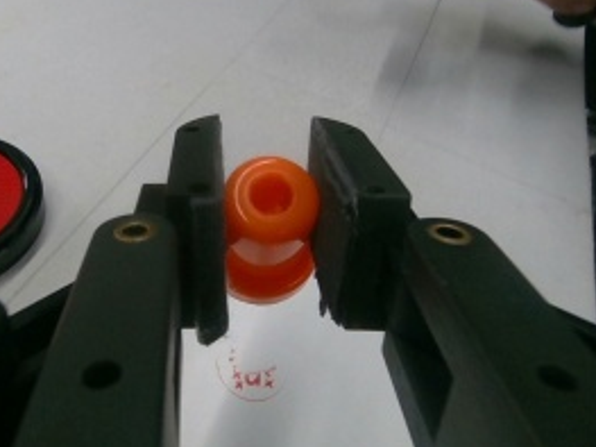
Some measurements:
Along the camera's viewing axis, the orange plastic stamp at (268,228) is 3.7 inches out.
In this image, the depth of the spot at (166,5) is roughly 11.5 inches.
The spot at (386,14) and the spot at (162,311) differ in depth, and the closer of them is the spot at (162,311).
When the spot at (490,114) and the spot at (320,221) are compared by camera distance, the farther is the spot at (490,114).
The spot at (162,311) and the orange plastic stamp at (268,228) are 1.6 inches apart.
The distance between the lens and the spot at (304,55) is 11.5 inches.
The spot at (137,14) appears at a camera distance of 11.0 inches.
The spot at (386,14) and the spot at (166,5) are 6.0 inches apart.
